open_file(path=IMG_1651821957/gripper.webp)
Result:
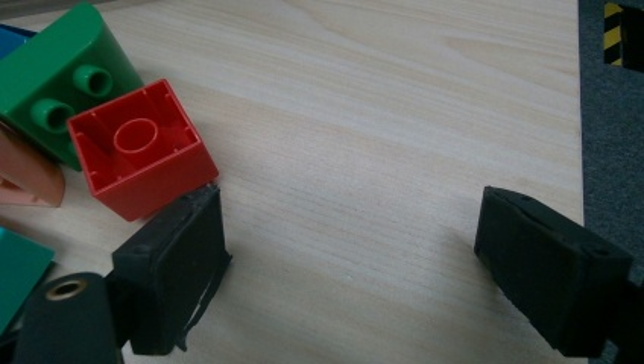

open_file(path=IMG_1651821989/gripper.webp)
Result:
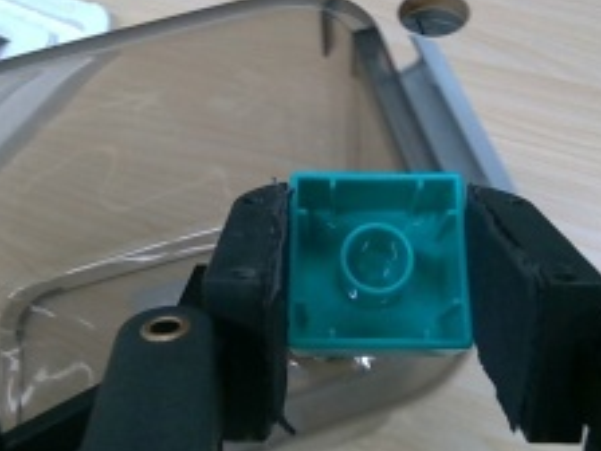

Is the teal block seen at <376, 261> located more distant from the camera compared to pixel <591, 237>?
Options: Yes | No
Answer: No
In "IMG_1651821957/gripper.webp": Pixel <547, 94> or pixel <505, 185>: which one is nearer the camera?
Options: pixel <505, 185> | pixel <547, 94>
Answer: pixel <505, 185>
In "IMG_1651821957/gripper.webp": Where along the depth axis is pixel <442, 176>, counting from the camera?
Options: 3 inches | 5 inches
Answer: 5 inches
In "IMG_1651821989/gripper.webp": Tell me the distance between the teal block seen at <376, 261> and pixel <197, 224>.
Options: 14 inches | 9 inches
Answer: 9 inches
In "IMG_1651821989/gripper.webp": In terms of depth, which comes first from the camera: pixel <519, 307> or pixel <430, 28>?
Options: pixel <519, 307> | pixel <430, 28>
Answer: pixel <519, 307>
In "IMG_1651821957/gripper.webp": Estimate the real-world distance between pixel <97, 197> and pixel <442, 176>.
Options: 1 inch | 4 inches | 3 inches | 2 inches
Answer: 4 inches
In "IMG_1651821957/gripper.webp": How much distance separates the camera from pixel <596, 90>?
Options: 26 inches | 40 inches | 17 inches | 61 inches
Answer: 40 inches
